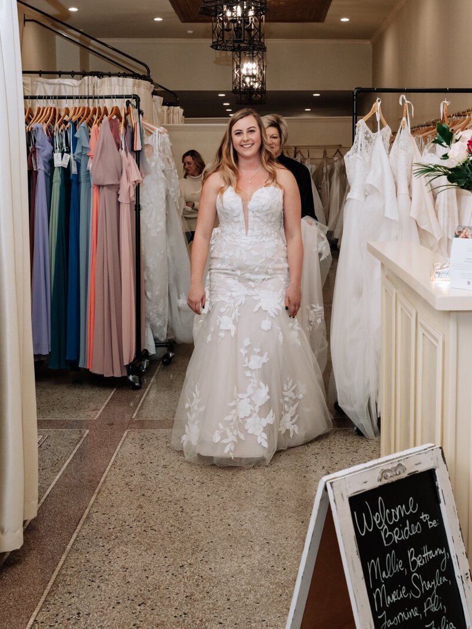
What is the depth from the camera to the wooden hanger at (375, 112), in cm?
376.8
